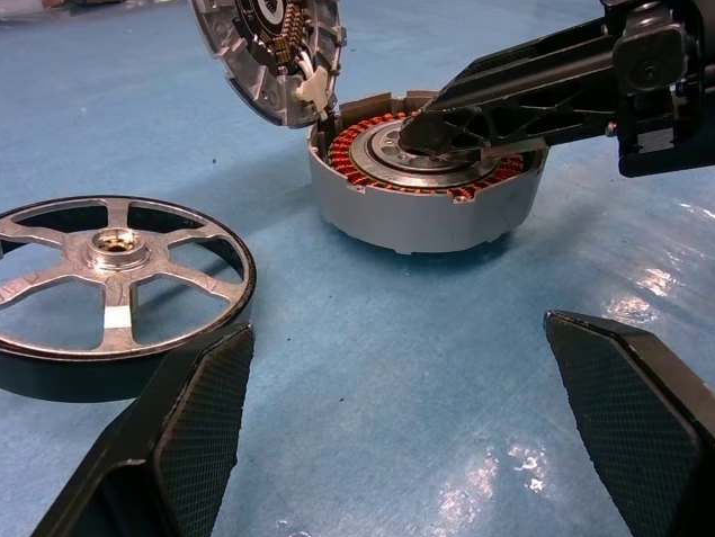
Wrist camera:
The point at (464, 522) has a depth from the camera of 10.6 centimetres.
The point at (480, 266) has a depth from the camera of 17.2 centimetres.
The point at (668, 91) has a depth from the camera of 11.7 centimetres.
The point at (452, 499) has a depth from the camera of 11.0 centimetres.
